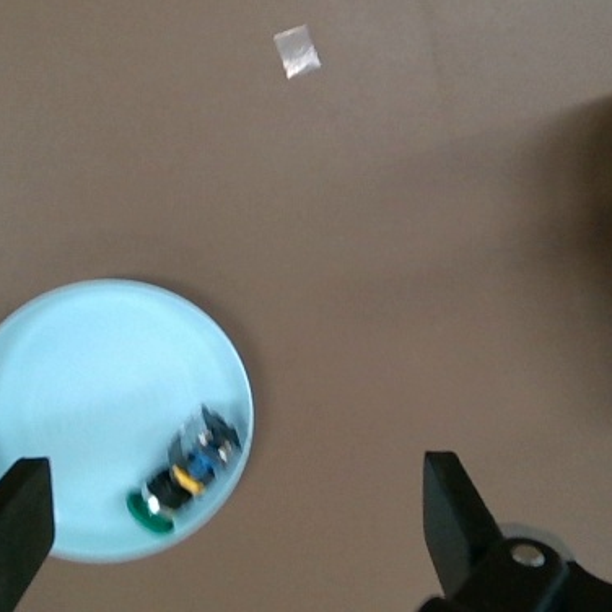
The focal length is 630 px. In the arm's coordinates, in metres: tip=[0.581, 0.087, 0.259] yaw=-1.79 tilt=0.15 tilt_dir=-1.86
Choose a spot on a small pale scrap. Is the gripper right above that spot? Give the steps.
Small pale scrap: pixel (297, 51)
Where the gripper would land: (207, 283)
Offset right in the image: about 0.065 m
Offset up in the image: about 0.154 m
Image right, in the arm's axes = (cos(yaw), sin(yaw)) = (cos(-1.79), sin(-1.79)) = (-0.217, -0.976)
Image up, in the arm's axes = (-sin(yaw), cos(yaw)) = (0.976, -0.217)
Move = offset right * image right + offset up * image up = 0.065 * (-0.217, -0.976) + 0.154 * (0.976, -0.217) = (0.136, -0.097) m
New position = tip + move = (0.581, 0.087) + (0.136, -0.097) = (0.717, -0.010) m
Distance to move = sqrt(0.136^2 + (-0.097)^2) = 0.167 m
Lined up (within 0.02 m)? 0.167 >= 0.02, so no
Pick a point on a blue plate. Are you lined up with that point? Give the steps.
Blue plate: pixel (74, 402)
Where the gripper would land: (207, 283)
Offset right in the image: about -0.092 m
Offset up in the image: about -0.077 m
Image right, in the arm's axes = (cos(yaw), sin(yaw)) = (cos(-1.79), sin(-1.79)) = (-0.217, -0.976)
Image up, in the arm's axes = (-sin(yaw), cos(yaw)) = (0.976, -0.217)
Move = offset right * image right + offset up * image up = -0.092 * (-0.217, -0.976) + (-0.077) * (0.976, -0.217) = (-0.055, 0.107) m
New position = tip + move = (0.581, 0.087) + (-0.055, 0.107) = (0.526, 0.194) m
Distance to move = sqrt((-0.055)^2 + 0.107^2) = 0.120 m
Lined up (within 0.02 m)? 0.120 >= 0.02, so no
